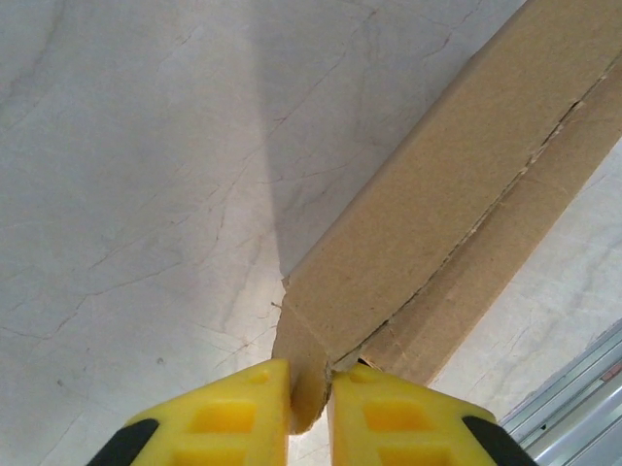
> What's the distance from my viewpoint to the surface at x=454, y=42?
26.2 centimeters.
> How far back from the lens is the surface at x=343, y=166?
25.2 centimeters.
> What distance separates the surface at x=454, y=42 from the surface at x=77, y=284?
29.5 centimeters.
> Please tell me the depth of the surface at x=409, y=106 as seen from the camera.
25.8 centimeters.
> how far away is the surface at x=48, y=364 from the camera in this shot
23.1 centimeters.
